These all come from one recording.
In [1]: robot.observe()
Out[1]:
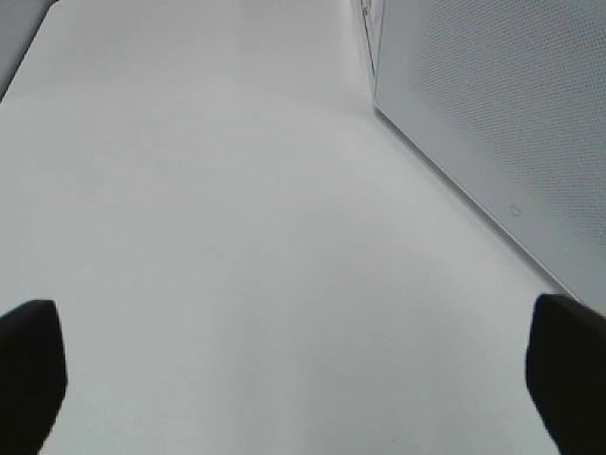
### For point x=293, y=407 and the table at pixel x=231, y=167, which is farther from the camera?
Farther: the table at pixel x=231, y=167

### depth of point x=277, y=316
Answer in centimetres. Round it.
Estimated at 38cm.

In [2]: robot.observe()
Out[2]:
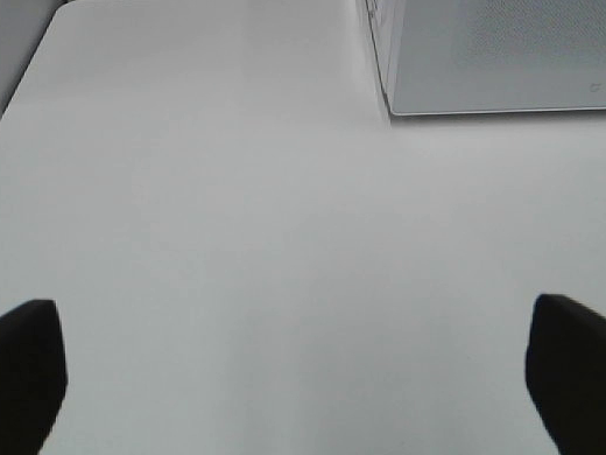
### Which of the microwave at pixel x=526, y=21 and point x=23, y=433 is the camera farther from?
The microwave at pixel x=526, y=21 lies farther out.

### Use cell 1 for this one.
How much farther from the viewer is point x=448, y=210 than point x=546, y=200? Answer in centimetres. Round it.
Roughly 7cm farther from the camera.

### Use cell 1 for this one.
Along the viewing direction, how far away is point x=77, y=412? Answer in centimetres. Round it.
It's about 35cm away.

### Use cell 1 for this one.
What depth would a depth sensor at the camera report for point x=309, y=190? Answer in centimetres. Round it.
Depth: 45cm.

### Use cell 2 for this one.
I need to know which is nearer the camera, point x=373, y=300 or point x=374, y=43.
Point x=373, y=300 is closer.

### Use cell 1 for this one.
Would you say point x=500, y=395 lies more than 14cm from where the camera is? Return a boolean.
true

